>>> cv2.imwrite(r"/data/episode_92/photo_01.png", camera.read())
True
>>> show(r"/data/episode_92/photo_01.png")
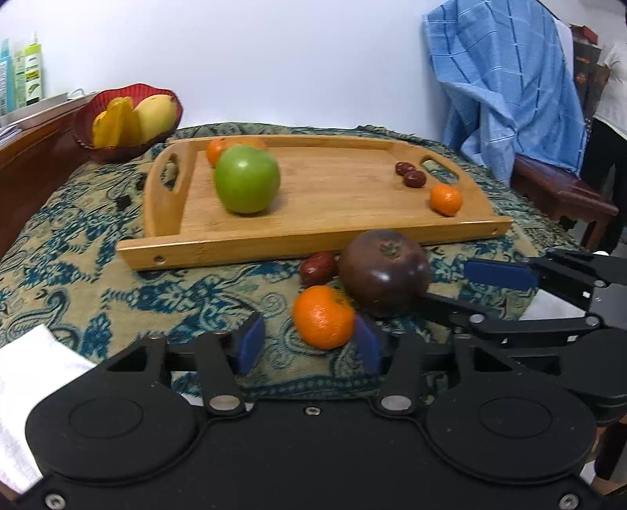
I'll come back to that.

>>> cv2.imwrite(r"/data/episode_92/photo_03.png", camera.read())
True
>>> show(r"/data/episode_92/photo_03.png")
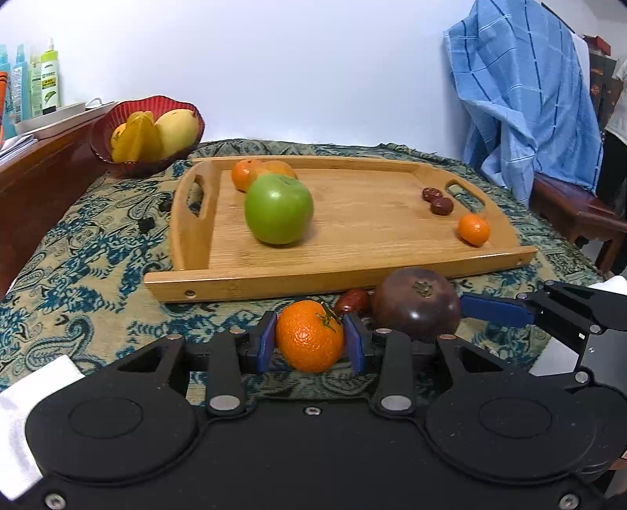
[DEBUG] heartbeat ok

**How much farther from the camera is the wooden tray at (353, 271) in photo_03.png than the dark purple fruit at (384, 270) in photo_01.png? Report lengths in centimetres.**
3 centimetres.

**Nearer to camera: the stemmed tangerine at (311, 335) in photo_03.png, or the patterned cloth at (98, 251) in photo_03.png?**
The stemmed tangerine.

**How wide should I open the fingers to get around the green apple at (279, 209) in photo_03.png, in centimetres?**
6 centimetres.

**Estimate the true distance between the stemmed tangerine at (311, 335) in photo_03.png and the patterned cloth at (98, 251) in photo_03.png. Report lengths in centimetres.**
25 centimetres.

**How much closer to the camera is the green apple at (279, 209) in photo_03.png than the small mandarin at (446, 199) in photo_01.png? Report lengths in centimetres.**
6 centimetres.

